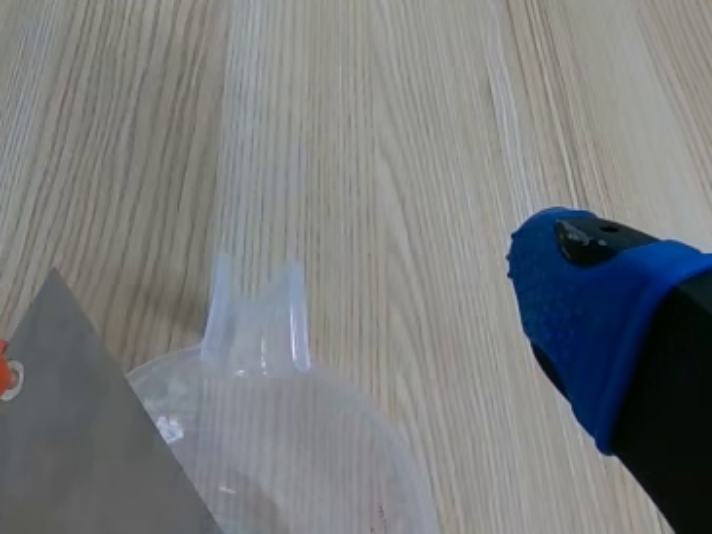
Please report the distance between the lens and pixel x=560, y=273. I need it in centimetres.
10.3 cm.
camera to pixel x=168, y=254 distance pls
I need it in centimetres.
31.0 cm.
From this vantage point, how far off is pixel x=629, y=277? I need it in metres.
0.091 m.
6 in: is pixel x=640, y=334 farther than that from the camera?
No.
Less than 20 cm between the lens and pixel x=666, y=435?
Yes.
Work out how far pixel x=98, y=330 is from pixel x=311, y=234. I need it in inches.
3.9 in.
